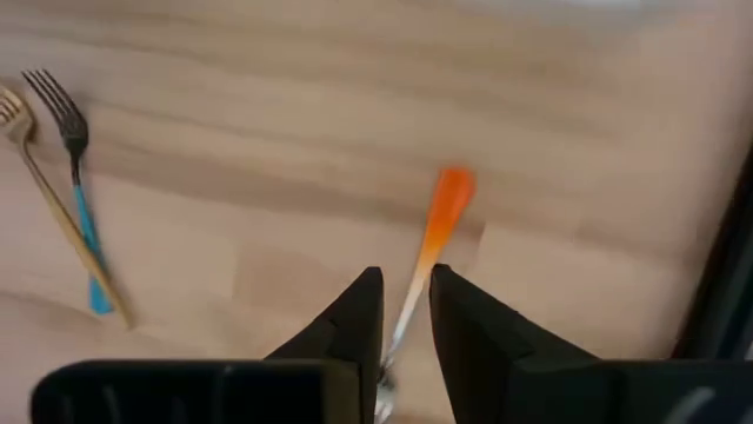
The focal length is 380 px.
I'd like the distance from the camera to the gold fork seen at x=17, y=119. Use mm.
281 mm
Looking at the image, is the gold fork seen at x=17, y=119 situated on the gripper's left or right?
left
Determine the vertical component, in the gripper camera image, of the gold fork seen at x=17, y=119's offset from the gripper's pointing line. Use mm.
22 mm up
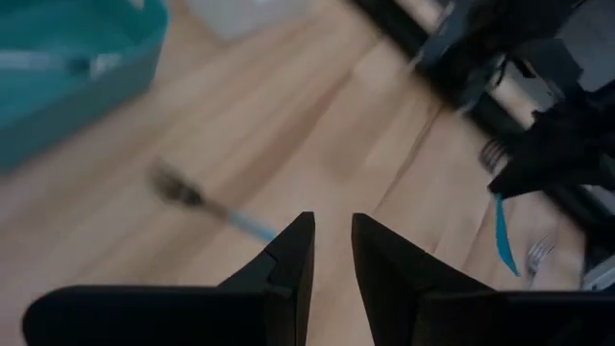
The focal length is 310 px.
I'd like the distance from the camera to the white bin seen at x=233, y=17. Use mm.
341 mm
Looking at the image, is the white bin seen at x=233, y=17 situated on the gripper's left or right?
left
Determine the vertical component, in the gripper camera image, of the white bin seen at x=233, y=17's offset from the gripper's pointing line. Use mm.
103 mm up
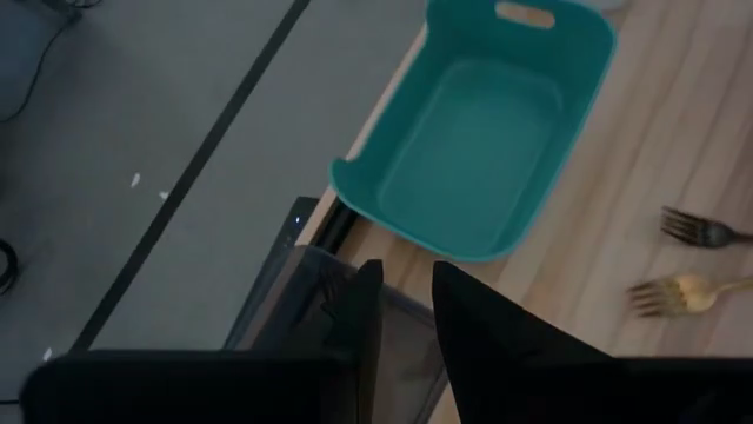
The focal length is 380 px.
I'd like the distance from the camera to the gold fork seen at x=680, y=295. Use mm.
269 mm
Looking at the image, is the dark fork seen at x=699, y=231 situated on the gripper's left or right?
right
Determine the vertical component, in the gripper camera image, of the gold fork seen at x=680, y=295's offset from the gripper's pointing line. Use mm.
89 mm down
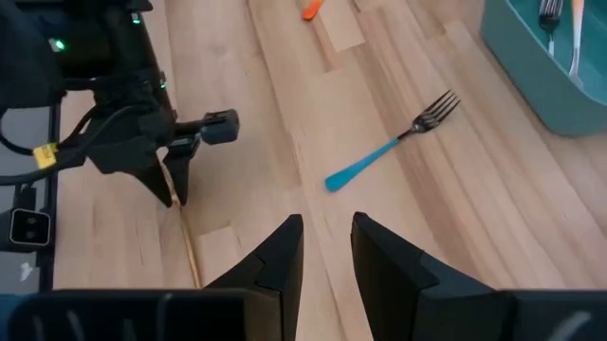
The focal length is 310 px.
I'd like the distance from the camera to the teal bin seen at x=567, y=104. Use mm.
271 mm
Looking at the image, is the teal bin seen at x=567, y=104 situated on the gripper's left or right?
right
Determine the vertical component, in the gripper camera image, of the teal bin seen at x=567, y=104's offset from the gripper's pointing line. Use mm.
16 mm up
